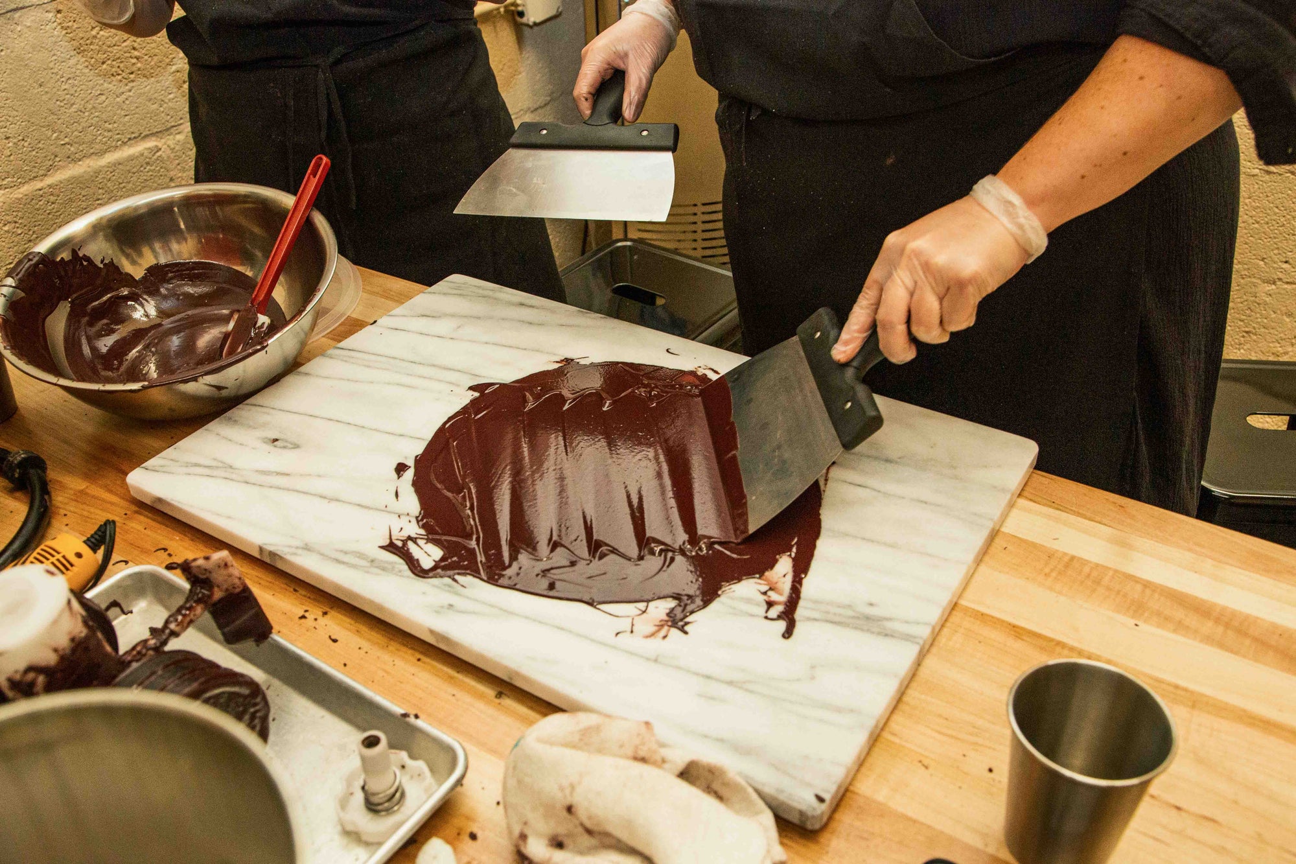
Jaw opening for the clear plastic glove at x=930, y=280? Reply in plain English. Answer: About 9.0 centimetres across.
please estimate depth for the red spatula
Reply in plain English. Answer: Roughly 113.2 centimetres from the viewpoint.
Distance of the pastry scraper with black handle at x=790, y=419 from the lens? Reply in plain English. Answer: Its depth is about 99.8 centimetres.
Width of the stainless steel cup please. Reply in plain English. Answer: 8.2 centimetres wide.
Find the depth of the clear plastic glove at x=930, y=280. Reply in plain English. Answer: Close to 94.8 centimetres.
If you measured the stainless steel cup with a tape, what would you get along its longest side? Reply in plain English. Answer: That's around 11.8 centimetres.
